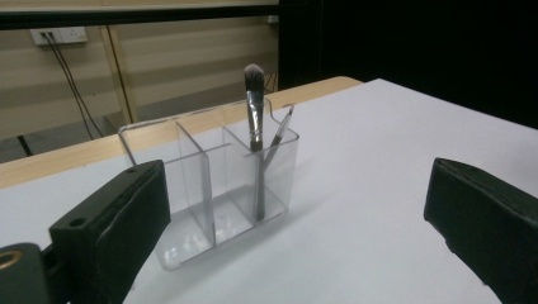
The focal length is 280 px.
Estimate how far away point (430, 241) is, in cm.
25.4
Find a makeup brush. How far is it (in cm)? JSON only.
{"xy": [253, 70], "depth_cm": 24.5}
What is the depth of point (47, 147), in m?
1.466
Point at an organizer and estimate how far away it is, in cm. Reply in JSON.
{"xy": [213, 166], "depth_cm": 18.9}
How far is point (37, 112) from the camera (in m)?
1.117
